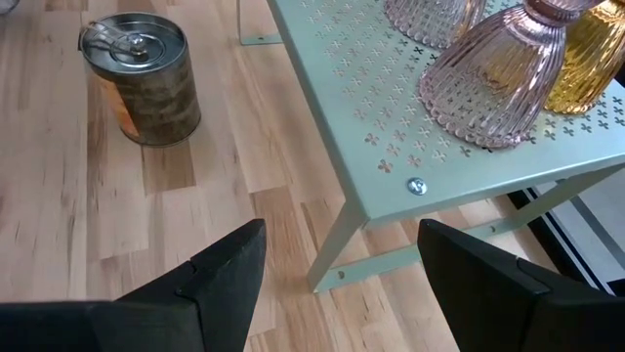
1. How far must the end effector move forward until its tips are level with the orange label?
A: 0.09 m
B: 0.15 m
B
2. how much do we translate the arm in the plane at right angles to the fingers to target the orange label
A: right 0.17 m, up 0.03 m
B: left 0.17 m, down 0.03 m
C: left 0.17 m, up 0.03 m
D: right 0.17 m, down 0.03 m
C
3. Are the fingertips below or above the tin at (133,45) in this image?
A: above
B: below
B
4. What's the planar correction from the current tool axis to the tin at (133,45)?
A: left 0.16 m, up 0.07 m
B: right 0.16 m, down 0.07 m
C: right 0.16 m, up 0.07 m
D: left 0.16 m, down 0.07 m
A
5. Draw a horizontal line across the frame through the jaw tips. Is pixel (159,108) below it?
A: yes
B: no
B
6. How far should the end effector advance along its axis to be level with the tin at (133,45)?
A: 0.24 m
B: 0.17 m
B
